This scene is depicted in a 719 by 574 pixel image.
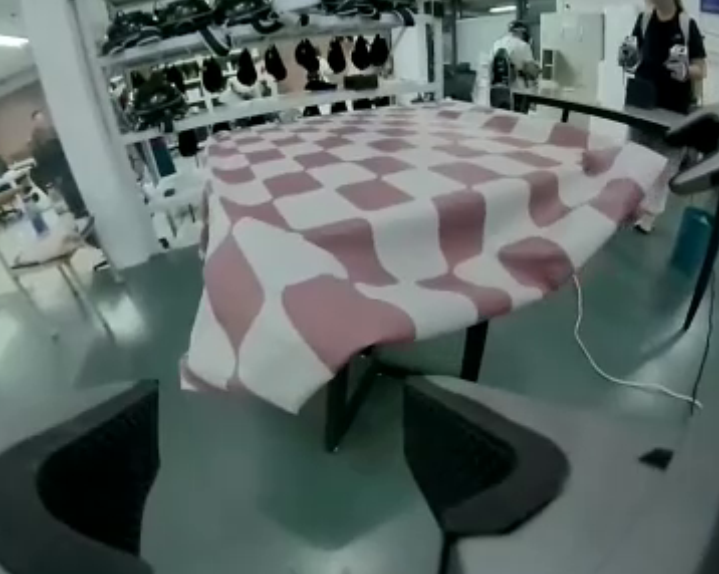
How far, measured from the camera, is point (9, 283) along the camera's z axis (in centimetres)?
167.2

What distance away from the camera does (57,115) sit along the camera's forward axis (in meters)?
0.82

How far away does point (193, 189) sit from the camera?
4.975 feet

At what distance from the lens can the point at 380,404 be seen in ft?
3.12

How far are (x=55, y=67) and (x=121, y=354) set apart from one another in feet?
4.48

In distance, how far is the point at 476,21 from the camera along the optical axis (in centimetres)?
435.2

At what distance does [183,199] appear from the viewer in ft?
4.85

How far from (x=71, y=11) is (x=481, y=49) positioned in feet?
20.56

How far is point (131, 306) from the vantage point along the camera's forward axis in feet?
4.25

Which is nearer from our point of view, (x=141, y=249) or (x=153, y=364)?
(x=153, y=364)

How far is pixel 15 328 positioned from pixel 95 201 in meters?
0.93

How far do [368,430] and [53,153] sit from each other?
2.34 metres

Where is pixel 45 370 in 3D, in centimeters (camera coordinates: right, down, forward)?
(-135.1, 45.5, 92.4)

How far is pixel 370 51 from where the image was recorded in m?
1.93

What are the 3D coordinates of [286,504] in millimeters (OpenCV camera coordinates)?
(-160, 569, 712)

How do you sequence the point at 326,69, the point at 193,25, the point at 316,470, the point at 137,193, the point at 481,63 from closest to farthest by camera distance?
the point at 316,470 → the point at 193,25 → the point at 137,193 → the point at 326,69 → the point at 481,63

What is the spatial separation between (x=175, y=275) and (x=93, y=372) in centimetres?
68.3

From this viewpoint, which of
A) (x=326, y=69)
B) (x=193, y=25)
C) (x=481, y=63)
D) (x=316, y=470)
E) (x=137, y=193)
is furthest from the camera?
(x=481, y=63)

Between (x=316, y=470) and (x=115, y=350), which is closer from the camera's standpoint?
(x=316, y=470)

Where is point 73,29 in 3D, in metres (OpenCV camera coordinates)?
(-1.226, -1.119, 0.657)

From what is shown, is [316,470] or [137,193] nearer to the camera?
[316,470]

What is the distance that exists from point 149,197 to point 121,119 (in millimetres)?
507

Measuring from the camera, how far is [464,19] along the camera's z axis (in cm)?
451.6
